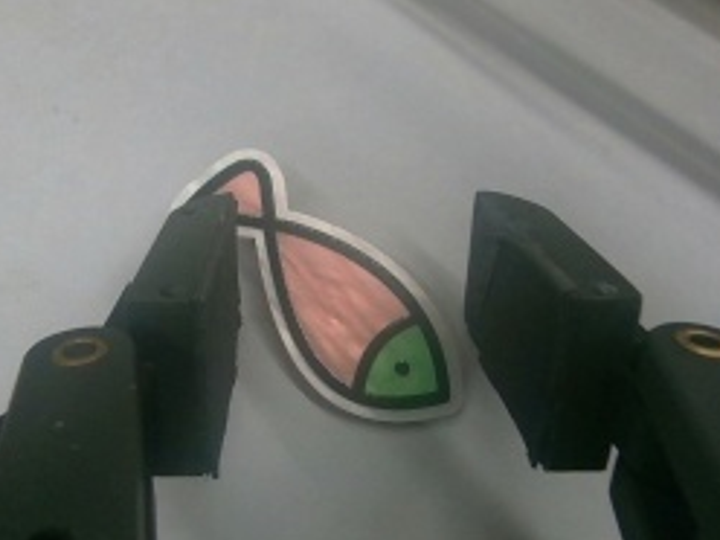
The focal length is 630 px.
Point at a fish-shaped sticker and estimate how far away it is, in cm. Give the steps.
Location: (335, 306)
Endpoints: (227, 154), (424, 420)
Apparent size = √((424 − 227)² + (420 − 154)²) = 331 px
Actual size ≈ 6.1 cm
Distance from the camera = focal length × actual size / apparent size = 630 × 6.1 / 331 = 11.6 cm
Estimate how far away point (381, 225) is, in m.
0.119
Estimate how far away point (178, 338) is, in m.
0.070
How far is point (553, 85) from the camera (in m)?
0.136
